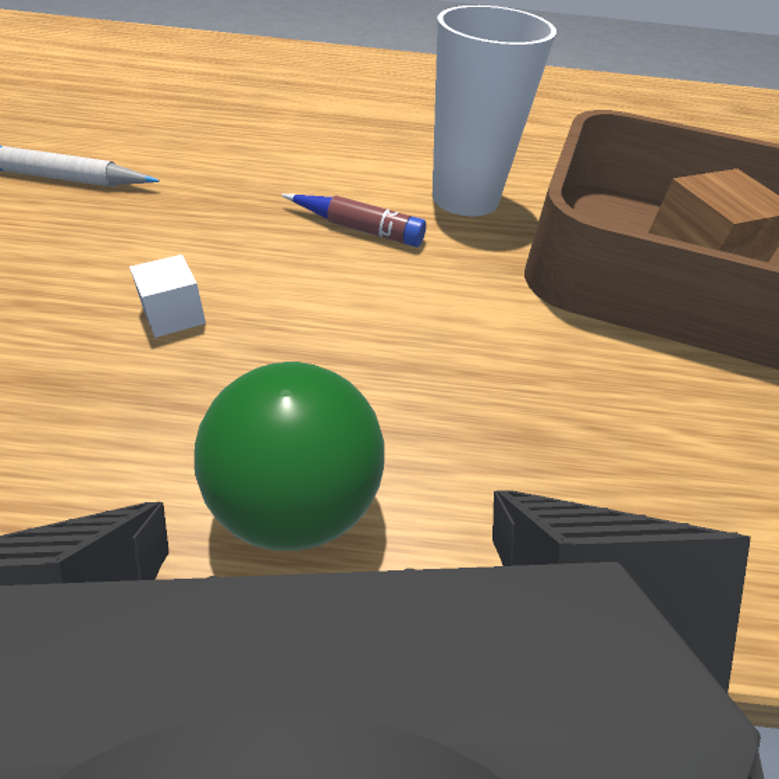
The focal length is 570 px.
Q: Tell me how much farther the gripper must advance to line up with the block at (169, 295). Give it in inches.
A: 5.4 inches
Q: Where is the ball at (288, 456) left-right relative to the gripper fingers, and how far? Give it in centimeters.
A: left: 1.4 centimeters
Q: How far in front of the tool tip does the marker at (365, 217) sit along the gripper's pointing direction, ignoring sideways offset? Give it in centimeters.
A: 22.0 centimeters
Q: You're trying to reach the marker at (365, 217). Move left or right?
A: right
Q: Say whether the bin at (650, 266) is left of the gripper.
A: no
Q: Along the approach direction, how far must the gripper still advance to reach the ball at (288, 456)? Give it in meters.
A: 0.020 meters
